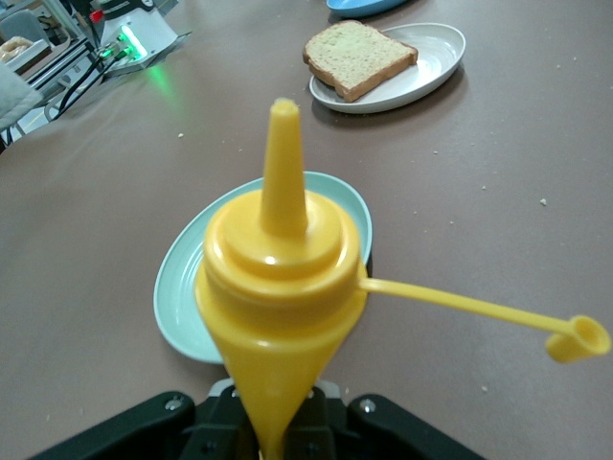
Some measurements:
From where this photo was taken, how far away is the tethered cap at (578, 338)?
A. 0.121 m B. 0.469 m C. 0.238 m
A. 0.121 m
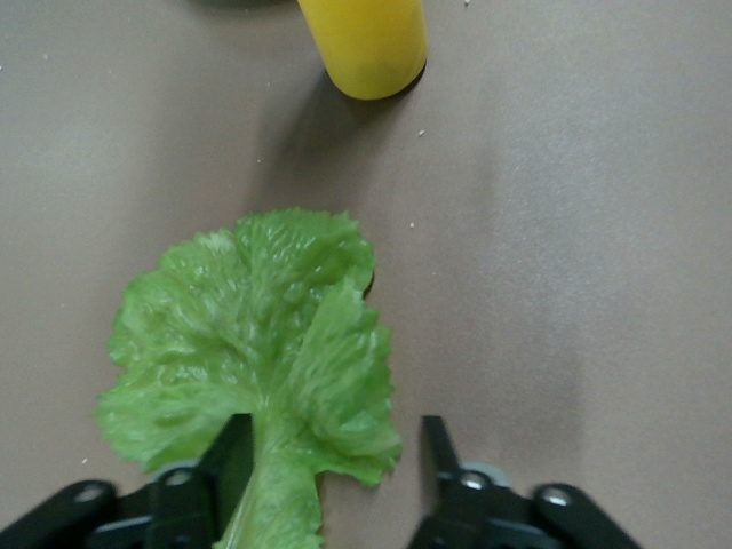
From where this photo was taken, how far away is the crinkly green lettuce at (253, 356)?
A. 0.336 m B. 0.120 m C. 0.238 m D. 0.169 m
D. 0.169 m
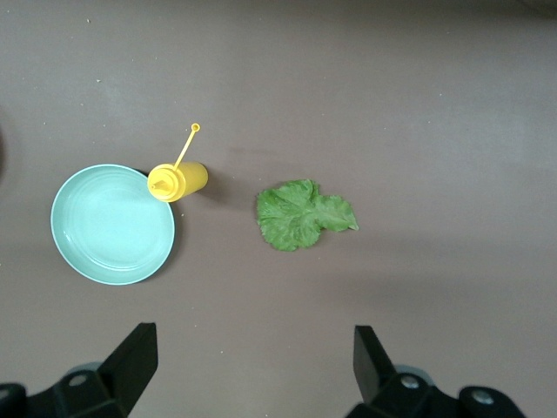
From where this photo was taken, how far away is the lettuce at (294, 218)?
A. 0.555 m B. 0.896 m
A. 0.555 m
